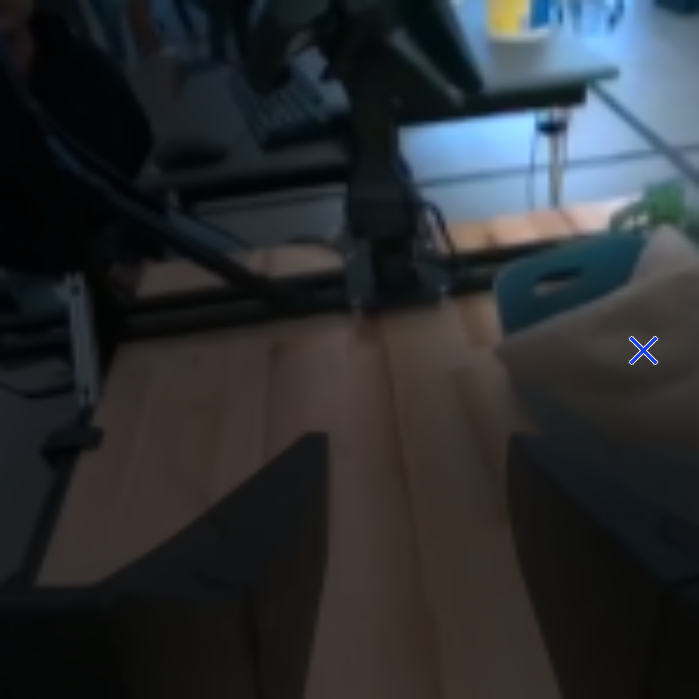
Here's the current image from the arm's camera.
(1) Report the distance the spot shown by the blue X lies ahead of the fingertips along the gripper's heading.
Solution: About 34.7 centimeters
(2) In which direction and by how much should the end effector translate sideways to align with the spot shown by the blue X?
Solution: Right: 19.6 centimeters
